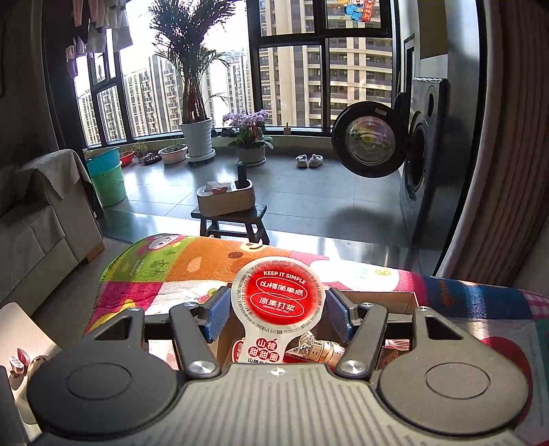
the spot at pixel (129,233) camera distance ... 1.5 m
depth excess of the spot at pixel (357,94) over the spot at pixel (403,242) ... 0.8 m
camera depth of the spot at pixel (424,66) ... 1.0 m
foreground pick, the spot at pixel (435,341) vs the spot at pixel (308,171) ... The spot at pixel (435,341)
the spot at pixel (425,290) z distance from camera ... 0.3 m
